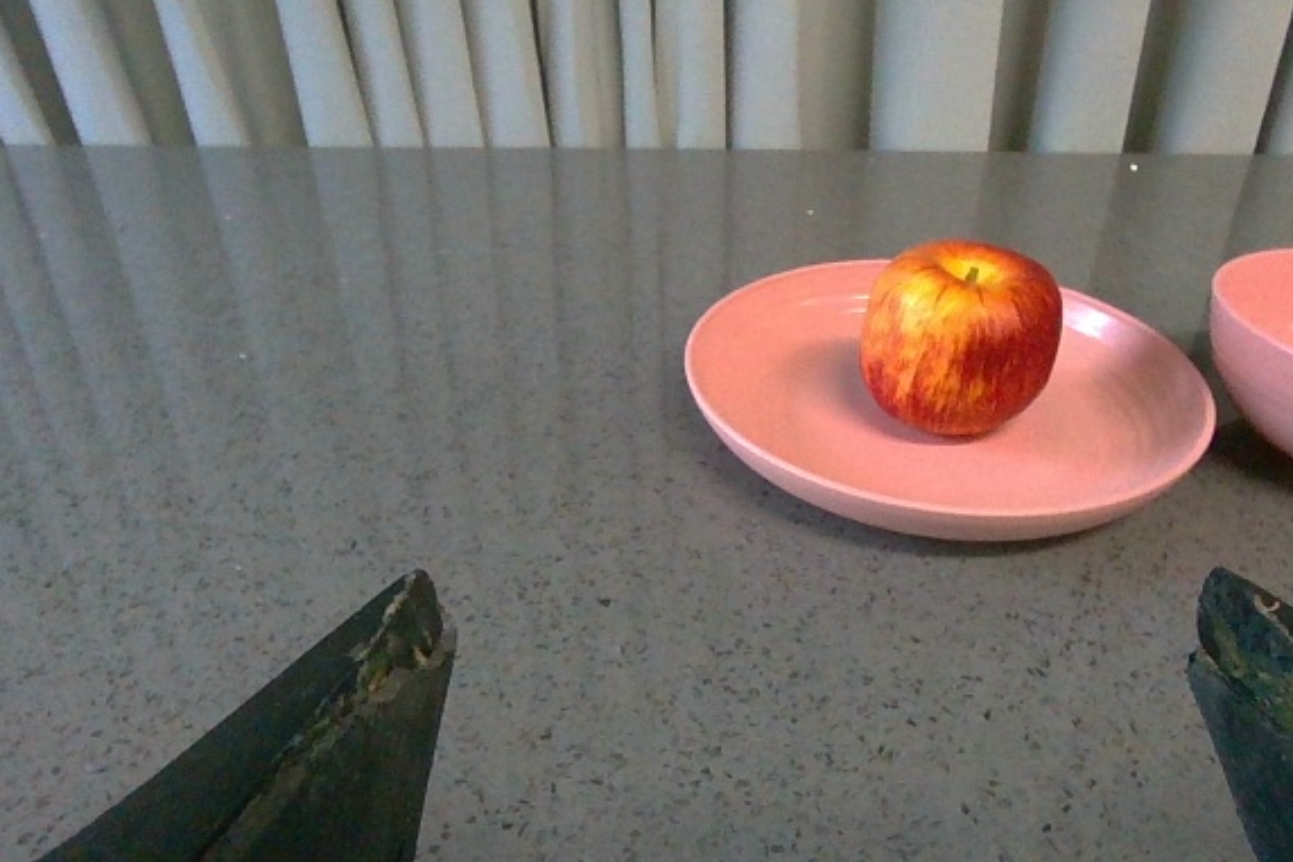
Q: Does the apple located at (964, 333) fit in 90 mm of space side to side?
A: yes
Q: Of the plate located at (780, 367) and the apple located at (964, 333), which is a longer way from the camera?
A: the plate
